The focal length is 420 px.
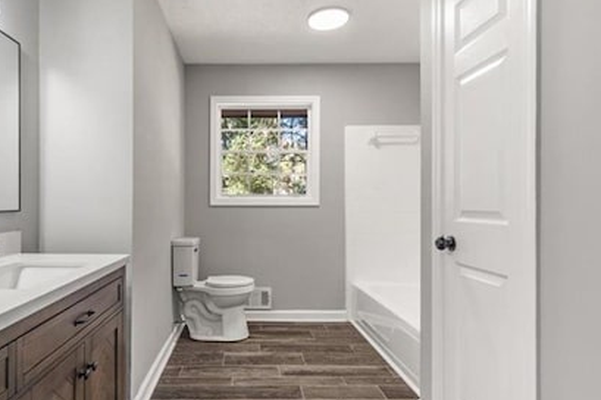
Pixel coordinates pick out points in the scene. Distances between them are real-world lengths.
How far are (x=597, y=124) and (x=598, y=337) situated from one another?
53 cm

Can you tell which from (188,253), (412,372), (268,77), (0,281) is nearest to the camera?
(0,281)

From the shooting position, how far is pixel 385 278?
4.07 metres

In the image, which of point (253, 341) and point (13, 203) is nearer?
point (13, 203)

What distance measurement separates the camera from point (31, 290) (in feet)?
3.11

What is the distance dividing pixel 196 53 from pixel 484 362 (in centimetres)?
321

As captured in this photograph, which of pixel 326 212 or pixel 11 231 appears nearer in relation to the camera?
pixel 11 231

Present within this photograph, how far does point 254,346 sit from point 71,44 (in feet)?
7.71

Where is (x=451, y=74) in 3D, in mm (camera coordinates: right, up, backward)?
(622, 526, -1929)

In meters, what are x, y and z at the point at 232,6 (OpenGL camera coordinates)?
(-0.47, 1.29, -2.87)

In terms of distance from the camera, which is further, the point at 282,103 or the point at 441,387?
the point at 282,103

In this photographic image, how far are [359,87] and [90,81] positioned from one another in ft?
8.92

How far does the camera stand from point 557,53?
1.32m

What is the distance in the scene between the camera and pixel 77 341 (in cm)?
117

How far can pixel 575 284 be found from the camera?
1.22 metres

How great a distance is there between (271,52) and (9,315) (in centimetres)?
333

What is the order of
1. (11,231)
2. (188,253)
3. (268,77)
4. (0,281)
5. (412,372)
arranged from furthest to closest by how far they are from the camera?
(268,77), (188,253), (412,372), (11,231), (0,281)

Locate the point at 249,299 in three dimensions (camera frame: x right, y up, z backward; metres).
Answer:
(-0.47, -0.88, -3.61)

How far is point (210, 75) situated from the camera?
3.98 m

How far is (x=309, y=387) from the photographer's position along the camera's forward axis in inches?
96.0

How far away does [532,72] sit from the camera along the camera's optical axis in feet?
4.62

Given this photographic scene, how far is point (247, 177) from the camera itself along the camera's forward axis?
4.09 m

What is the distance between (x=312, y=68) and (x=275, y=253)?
1783mm
